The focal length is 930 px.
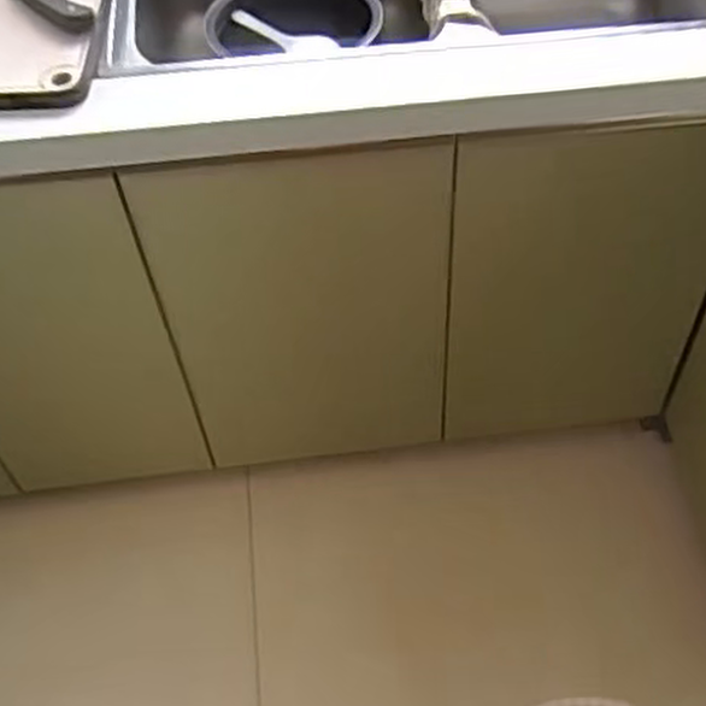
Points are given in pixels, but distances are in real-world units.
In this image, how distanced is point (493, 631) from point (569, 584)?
0.16 m

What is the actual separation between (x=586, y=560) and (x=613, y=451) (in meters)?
0.22

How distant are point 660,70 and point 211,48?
568 mm

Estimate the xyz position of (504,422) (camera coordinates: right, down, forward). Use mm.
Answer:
(282, 129, 1696)

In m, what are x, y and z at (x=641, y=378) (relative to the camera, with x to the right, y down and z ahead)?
(0.527, 0.048, 1.654)

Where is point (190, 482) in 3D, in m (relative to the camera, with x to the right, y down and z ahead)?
(-0.285, 0.232, 1.679)

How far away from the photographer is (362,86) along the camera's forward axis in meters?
1.21

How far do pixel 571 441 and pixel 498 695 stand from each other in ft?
1.58

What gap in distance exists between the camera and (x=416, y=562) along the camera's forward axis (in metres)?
1.60

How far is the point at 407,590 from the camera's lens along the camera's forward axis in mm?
1576

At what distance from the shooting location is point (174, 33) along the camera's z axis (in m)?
1.32

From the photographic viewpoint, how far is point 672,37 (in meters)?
1.11

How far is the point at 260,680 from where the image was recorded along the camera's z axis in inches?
57.90

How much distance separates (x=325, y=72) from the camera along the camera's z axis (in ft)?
3.92

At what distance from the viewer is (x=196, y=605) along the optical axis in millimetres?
1571

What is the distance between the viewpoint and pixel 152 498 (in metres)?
1.67

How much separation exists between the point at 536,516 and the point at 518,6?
856mm

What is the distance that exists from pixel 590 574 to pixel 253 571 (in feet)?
1.93
